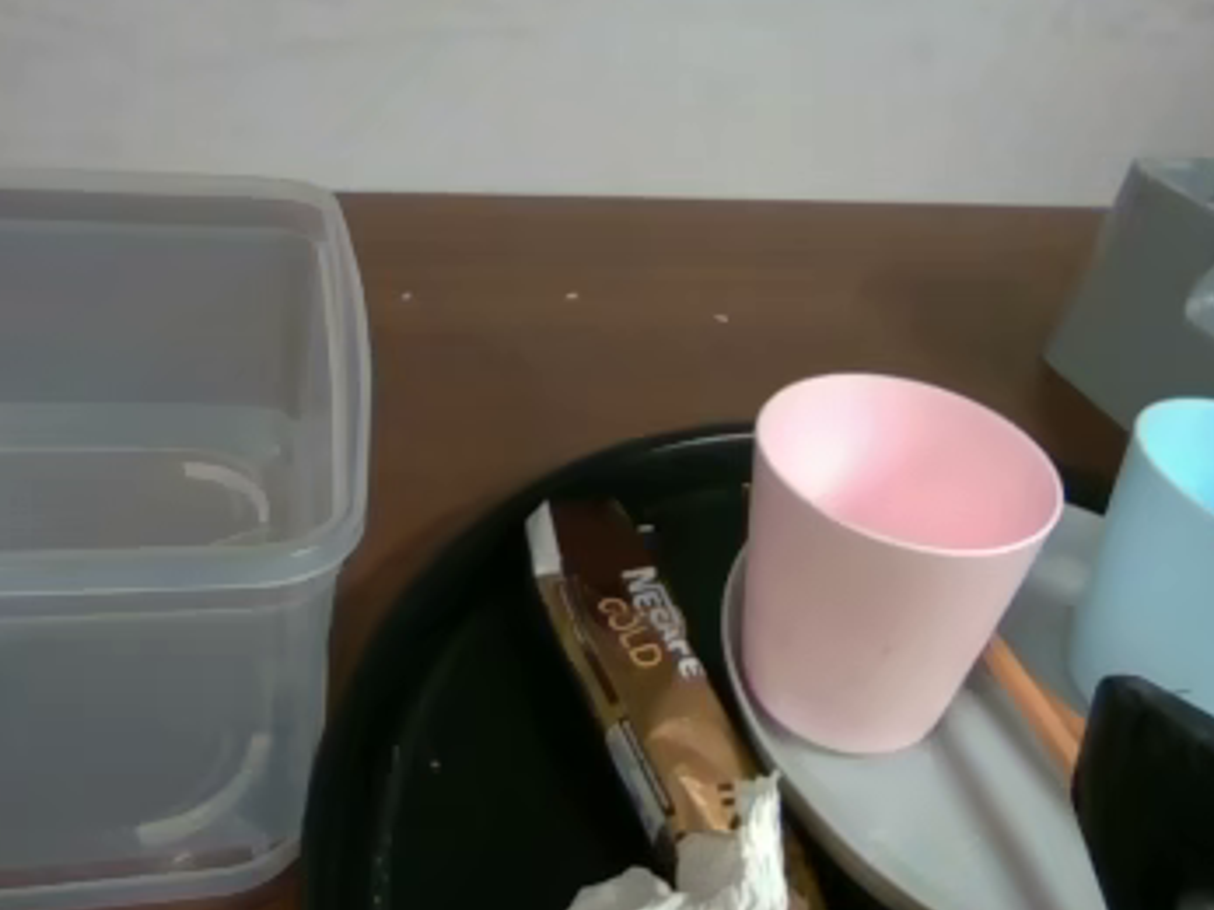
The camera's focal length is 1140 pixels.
If the robot shifts sideways to the camera's left, does it go away from or toward the small pink cup at (907, 484)?
=> Away from.
In normalised coordinates running from -1 at the left edge to +1 at the right edge, is the small pink cup at (907, 484)'s horizontal coordinate positive or negative?
=> Positive.
